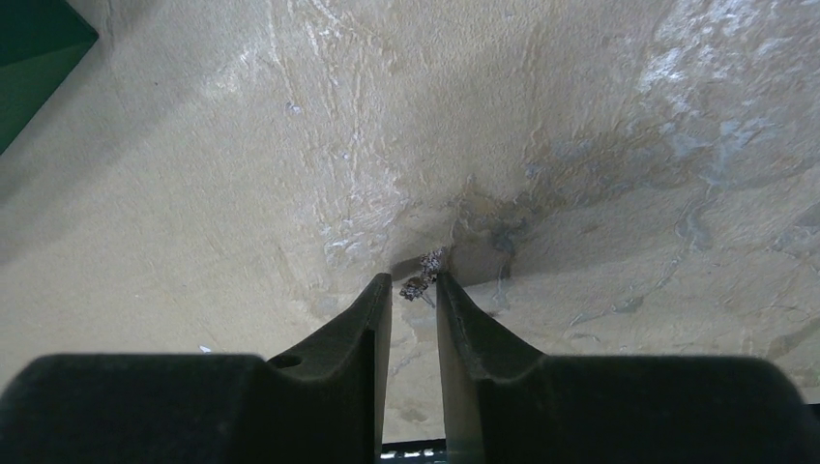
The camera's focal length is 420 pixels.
To reach the green box at (46,36), the hand has to go left.
